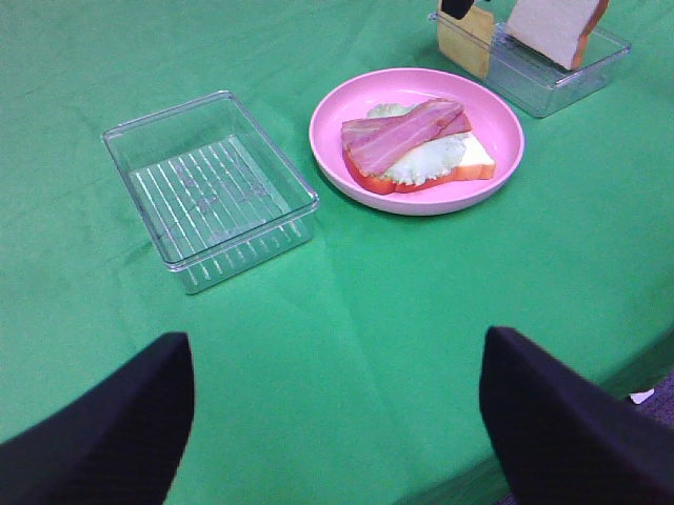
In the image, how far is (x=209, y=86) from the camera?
24.60 inches

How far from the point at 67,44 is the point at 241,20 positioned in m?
0.23

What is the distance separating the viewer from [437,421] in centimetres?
35.9

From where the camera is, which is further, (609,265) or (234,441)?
(609,265)

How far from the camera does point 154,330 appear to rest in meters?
0.41

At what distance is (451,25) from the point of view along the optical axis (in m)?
0.62

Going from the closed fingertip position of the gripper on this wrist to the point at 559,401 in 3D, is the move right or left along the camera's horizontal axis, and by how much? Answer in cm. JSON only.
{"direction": "right", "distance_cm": 3.7}

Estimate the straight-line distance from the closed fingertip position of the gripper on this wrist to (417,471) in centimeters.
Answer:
25.6

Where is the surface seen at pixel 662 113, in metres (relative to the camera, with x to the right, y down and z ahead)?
(0.362, -0.129, 0.579)

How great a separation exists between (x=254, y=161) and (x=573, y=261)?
31.5 centimetres

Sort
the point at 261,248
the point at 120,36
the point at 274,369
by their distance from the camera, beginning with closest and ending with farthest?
1. the point at 274,369
2. the point at 261,248
3. the point at 120,36

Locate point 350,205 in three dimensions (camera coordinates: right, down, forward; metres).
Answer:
(0.015, -0.023, 0.494)

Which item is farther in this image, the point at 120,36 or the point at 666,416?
the point at 666,416

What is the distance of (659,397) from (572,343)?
38.73 inches

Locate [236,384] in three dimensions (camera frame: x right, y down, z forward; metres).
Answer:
(-0.071, 0.112, 0.377)

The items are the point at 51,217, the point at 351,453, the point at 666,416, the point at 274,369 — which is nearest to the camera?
the point at 351,453

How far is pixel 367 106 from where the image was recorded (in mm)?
575

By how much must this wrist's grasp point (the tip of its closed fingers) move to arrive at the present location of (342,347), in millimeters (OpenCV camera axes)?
(6, 58, 275)

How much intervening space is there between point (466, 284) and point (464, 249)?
0.04m

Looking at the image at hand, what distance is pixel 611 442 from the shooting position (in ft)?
0.24

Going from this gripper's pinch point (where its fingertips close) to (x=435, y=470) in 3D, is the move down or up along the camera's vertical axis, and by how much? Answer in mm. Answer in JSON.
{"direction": "down", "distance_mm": 124}

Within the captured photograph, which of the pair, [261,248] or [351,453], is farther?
[261,248]

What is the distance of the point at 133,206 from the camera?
49.7cm

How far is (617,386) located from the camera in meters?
0.42

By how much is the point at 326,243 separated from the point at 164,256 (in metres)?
0.14

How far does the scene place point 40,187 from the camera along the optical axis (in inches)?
20.27

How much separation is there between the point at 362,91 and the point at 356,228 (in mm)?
185
